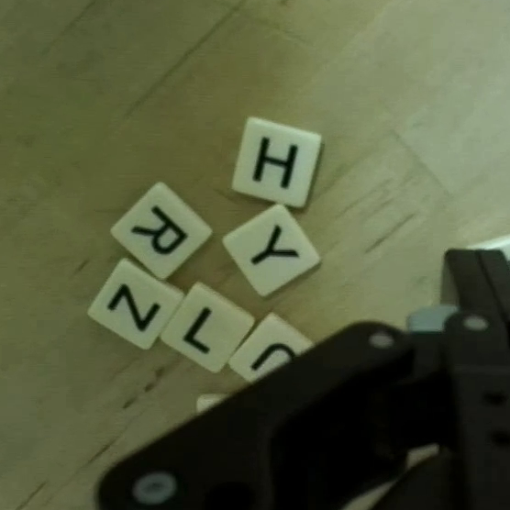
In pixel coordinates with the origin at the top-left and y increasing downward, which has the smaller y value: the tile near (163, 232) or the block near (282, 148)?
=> the block
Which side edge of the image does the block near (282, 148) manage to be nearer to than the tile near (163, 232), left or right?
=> right
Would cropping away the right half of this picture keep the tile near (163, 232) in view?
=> yes
